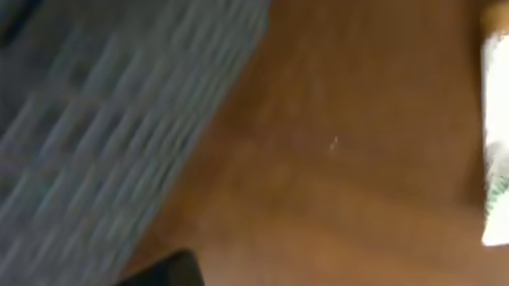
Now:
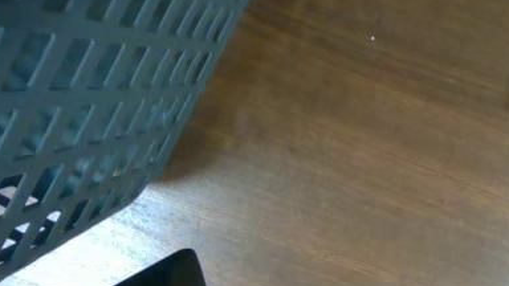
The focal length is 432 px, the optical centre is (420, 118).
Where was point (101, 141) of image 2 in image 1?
[60, 259]
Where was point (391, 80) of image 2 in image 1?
[352, 181]
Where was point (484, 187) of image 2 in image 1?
[443, 283]
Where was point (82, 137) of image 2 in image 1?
[41, 258]
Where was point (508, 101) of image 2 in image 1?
[460, 199]
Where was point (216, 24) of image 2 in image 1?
[184, 135]
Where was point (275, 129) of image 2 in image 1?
[237, 232]
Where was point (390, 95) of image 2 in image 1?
[351, 196]
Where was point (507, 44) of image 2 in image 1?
[459, 145]
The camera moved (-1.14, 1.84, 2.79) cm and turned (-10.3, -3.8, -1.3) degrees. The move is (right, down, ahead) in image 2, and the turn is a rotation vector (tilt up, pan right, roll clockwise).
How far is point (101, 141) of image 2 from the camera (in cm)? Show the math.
Match in image 1: (60, 259)
Lens distortion: too large to triangulate
Depth by eye ≈ 25.1 cm
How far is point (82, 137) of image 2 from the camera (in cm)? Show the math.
Match in image 1: (41, 258)
Lens distortion: too large to triangulate
Depth by eye ≈ 22.9 cm
